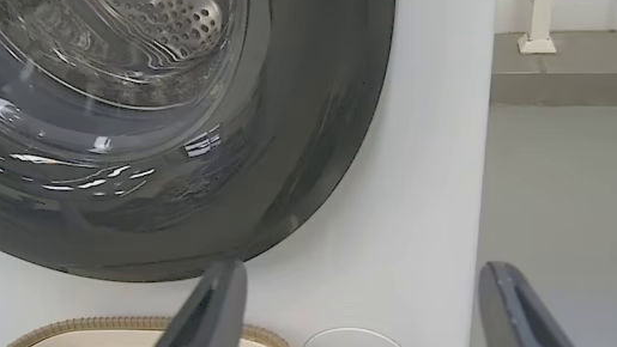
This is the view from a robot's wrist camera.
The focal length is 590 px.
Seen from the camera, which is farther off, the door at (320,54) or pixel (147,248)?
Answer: Pixel (147,248) is deeper.
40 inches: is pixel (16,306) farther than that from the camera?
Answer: no
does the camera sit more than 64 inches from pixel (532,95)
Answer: no
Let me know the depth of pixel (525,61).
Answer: That's 44.2 inches.
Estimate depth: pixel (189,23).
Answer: The camera is 17.6 inches from pixel (189,23).
